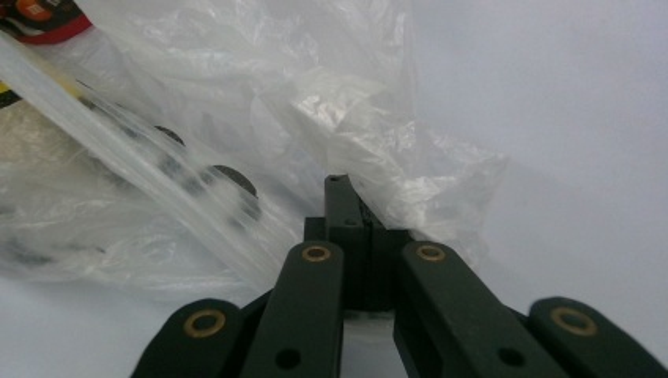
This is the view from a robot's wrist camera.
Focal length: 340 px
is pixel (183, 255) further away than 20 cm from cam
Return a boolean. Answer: False
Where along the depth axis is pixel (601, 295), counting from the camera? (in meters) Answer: 0.098 m
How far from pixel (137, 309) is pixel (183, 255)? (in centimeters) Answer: 1.9 cm
